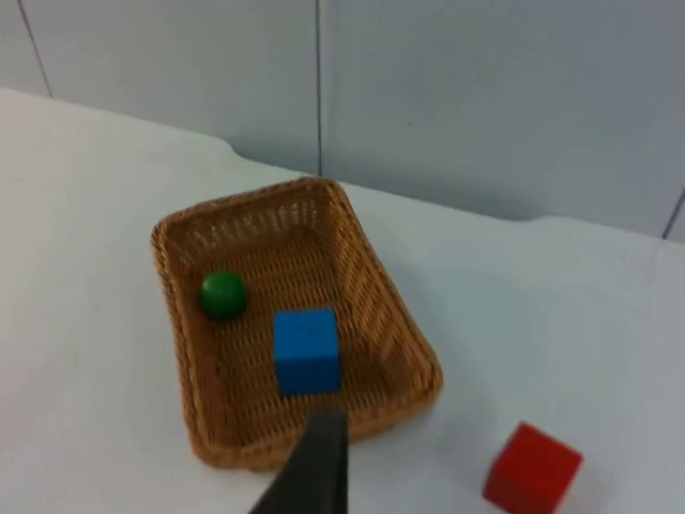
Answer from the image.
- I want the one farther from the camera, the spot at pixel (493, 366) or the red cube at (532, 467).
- The spot at pixel (493, 366).
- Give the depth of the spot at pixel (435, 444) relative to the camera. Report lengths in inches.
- 20.7 inches.
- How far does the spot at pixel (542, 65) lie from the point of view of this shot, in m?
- 0.620 meters.
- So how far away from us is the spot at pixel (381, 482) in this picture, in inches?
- 19.8 inches.
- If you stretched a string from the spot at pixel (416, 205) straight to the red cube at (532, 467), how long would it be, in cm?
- 36.1 centimeters.
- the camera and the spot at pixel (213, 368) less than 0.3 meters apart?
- No.
